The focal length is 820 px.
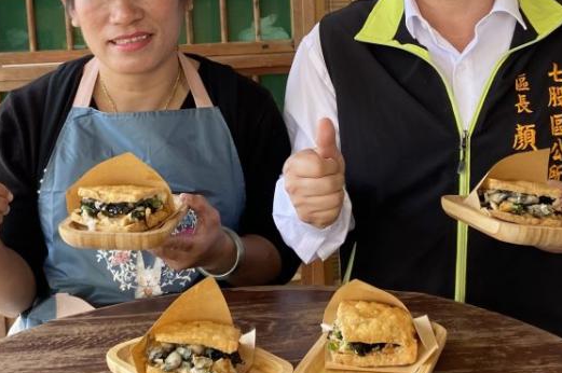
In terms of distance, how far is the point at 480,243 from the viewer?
1856 millimetres

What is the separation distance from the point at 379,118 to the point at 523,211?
435mm

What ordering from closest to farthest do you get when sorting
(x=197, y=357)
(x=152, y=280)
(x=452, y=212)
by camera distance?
(x=197, y=357), (x=452, y=212), (x=152, y=280)

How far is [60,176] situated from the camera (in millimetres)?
1974

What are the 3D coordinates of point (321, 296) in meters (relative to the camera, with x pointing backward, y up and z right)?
(-1.75, -0.23, 0.09)

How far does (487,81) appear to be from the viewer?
1.82 m

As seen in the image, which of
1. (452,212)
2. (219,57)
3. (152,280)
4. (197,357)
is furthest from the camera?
(219,57)

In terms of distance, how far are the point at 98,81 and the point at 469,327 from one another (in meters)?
1.07

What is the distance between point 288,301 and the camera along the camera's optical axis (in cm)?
174

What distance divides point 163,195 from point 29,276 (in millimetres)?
454

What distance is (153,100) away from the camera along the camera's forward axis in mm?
2023

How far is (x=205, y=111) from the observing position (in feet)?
6.64

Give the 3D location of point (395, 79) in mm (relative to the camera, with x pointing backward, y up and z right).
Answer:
(-1885, 248, 265)

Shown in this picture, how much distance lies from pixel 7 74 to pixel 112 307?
71.3 inches

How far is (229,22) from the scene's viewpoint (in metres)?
3.51

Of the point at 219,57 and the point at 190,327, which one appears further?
the point at 219,57

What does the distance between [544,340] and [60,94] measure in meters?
1.25

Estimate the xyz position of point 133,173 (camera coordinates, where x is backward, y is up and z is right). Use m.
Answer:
(-1.72, 0.03, -0.31)

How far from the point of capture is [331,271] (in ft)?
12.2

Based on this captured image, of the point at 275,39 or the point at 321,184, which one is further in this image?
the point at 275,39

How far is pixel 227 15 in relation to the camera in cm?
349

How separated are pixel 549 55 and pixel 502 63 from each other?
12 cm
